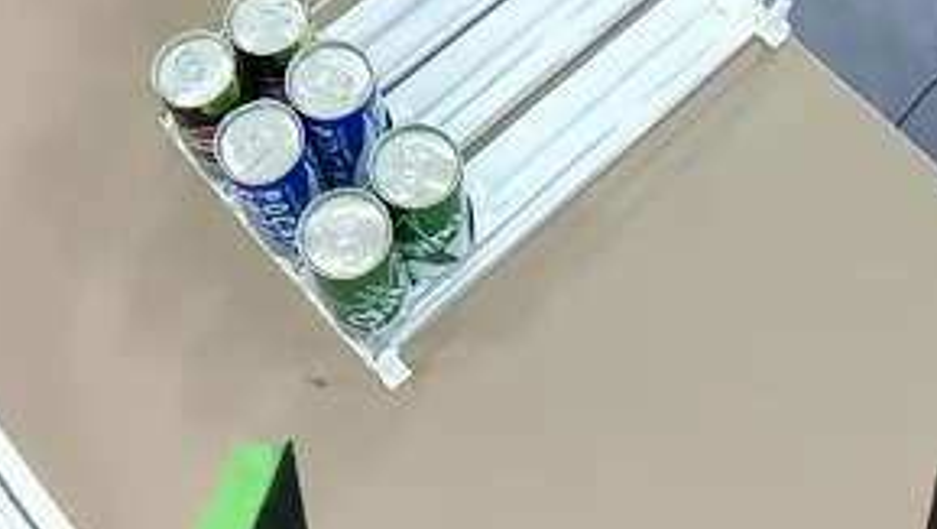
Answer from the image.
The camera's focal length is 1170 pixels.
> In terms of the image's left and right, which way does the blue-white can at column 260, row 141 go to reach the rack at column 549, row 27?
Right
> Judging by the image, which way, down or up, should the blue-white can at column 260, row 141 go to reach the rack at column 549, row 27?
Up
> To place the green can at column 348, row 235 at the rack at column 549, row 27, which direction across the image would it travel, left or right?
Right
